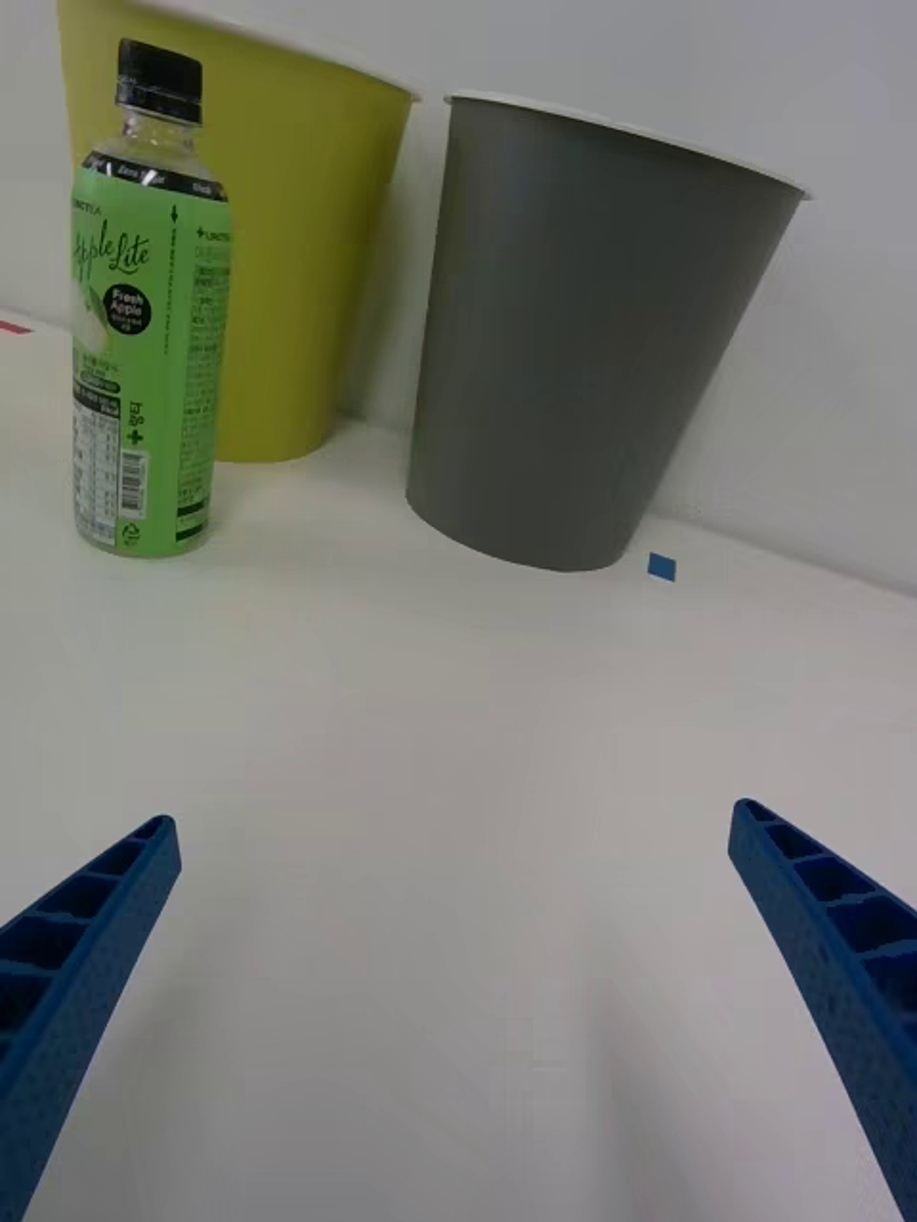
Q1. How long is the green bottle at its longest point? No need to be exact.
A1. 20 centimetres

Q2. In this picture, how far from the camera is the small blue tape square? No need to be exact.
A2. 51 centimetres

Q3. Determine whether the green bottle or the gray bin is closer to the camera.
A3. The green bottle

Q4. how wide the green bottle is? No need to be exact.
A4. 6 centimetres

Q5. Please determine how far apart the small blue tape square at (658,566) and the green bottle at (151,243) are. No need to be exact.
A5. 36 centimetres

